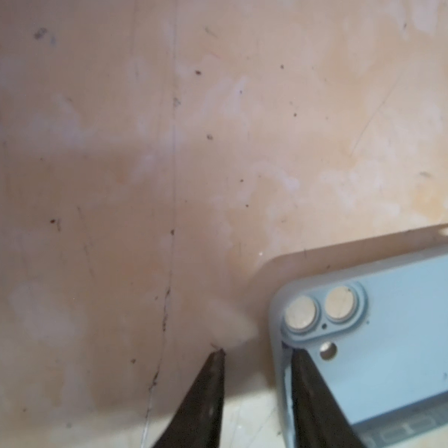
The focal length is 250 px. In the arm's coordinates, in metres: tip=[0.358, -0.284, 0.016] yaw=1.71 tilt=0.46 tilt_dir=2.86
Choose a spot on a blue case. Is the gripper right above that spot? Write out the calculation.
Blue case: pixel (437, 330)
Going straight down, the gripper lands at: (253, 356)
Gap right in the image ≈ 0.087 m
Gap up in the image ≈ 0.002 m
Image right, in the arm's axes = (cos(yaw), sin(yaw)) = (cos(1.71), sin(1.71)) = (-0.139, 0.990)
Image up, in the arm's axes = (-sin(yaw), cos(yaw)) = (-0.990, -0.139)
Move = gap right × image right + gap up × image up = 0.087 × (-0.139, 0.990) + 0.002 × (-0.990, -0.139) = (-0.014, 0.086) m
Target = tip + move = (0.358, -0.284) + (-0.014, 0.086) = (0.344, -0.198) m
Distance to move = √((-0.014)² + 0.086²) = 0.087 m
Lined up (within 0.02 m)? 0.087 ≥ 0.02, so no
